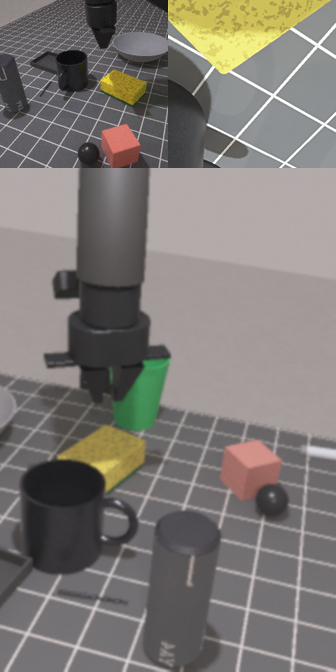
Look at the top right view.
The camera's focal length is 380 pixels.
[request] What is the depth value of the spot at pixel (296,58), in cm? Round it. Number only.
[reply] 25
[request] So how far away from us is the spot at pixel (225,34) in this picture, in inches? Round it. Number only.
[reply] 7
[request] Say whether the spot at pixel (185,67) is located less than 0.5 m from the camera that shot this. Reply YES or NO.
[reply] YES.
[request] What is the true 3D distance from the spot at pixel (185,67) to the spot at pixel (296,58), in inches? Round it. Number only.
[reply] 3
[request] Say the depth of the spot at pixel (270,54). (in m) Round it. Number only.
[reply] 0.24
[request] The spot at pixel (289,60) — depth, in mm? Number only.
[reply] 246
